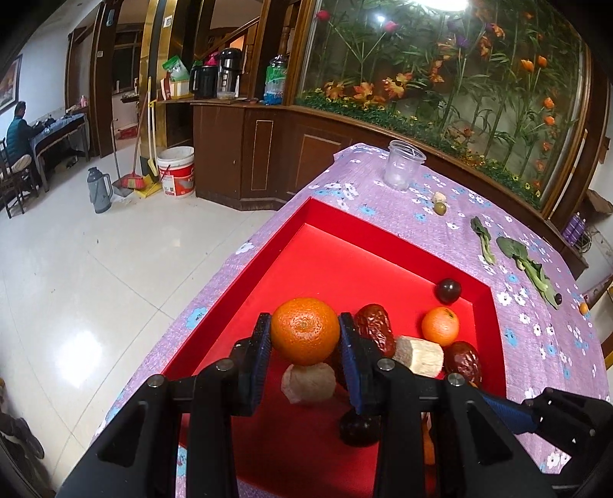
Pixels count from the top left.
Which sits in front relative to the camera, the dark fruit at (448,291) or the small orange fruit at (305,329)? small orange fruit
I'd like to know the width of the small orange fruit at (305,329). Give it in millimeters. 32
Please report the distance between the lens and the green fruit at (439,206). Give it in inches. 15.0
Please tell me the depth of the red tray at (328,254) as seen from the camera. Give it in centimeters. 23.0
